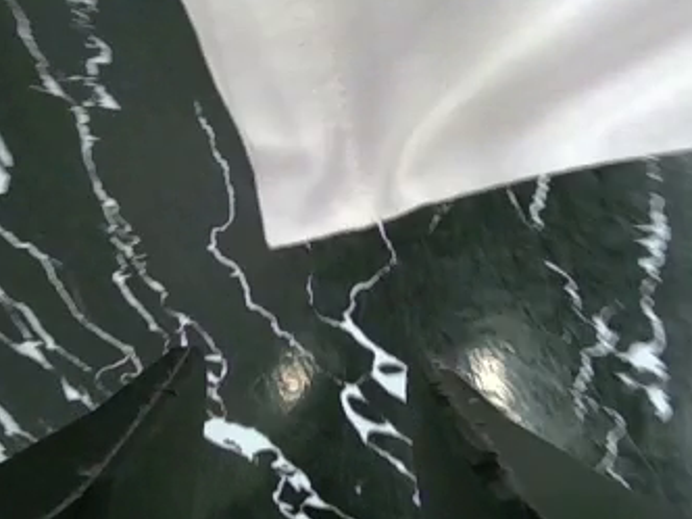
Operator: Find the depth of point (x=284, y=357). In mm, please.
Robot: 236 millimeters
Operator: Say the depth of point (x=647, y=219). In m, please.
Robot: 0.186 meters
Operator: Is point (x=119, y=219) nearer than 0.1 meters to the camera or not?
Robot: no
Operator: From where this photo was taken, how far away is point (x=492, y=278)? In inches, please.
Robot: 8.0 inches
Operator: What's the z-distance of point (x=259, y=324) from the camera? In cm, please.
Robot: 23.0 centimeters
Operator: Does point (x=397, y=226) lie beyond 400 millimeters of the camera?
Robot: no
